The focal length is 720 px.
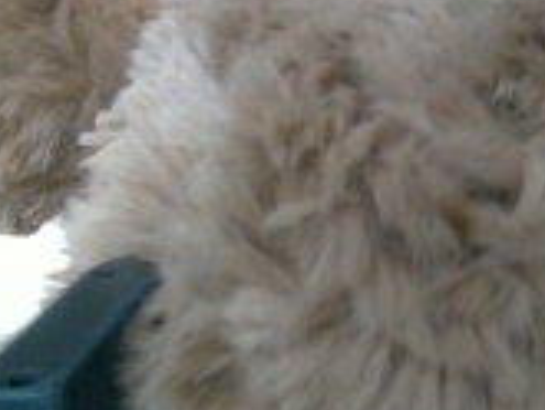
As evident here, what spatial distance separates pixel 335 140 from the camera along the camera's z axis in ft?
0.260

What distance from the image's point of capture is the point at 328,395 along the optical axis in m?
0.069

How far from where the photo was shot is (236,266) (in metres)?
0.078

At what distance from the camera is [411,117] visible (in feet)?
0.257

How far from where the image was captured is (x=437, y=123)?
77 mm

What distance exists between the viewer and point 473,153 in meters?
0.075

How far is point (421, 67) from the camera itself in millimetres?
82

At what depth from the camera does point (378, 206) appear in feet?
0.245
